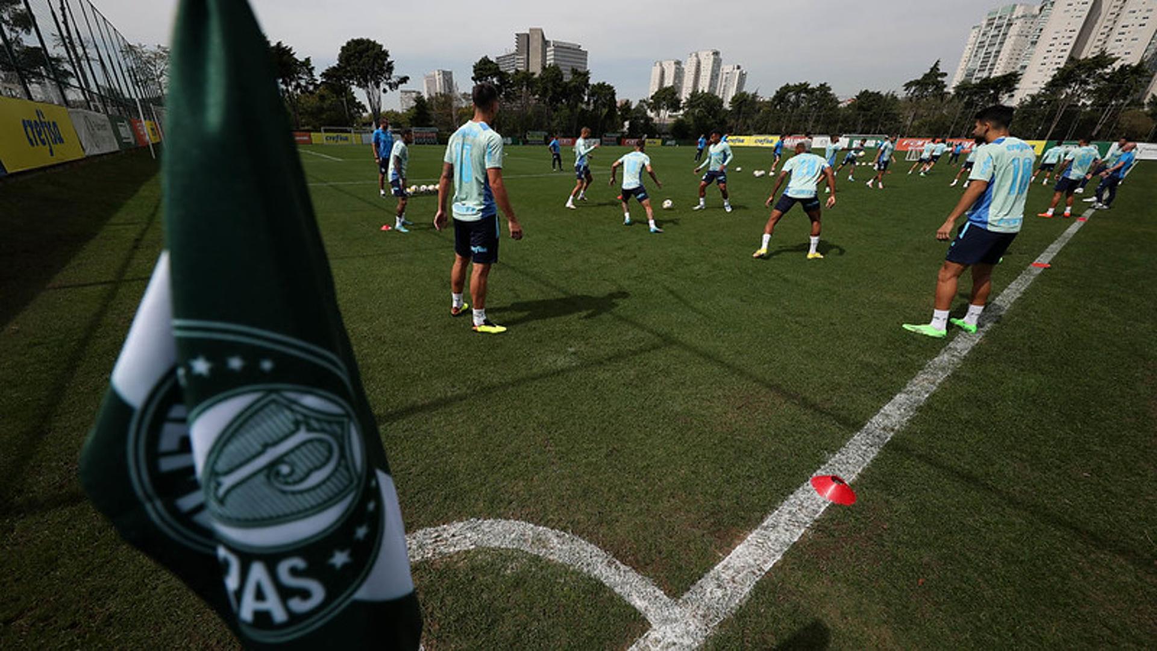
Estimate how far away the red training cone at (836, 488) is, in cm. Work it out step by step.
Opposite edges: (809, 481), (856, 496)
Actual size ~ 30.2 cm
Size in pixels = sqrt((856 - 809)**2 + (496 - 481)**2) = 49 px
Focal length ~ 470 px
Depth = focal length * actual size / size in pixels = 470 * 30.2 / 49 = 289.7 cm
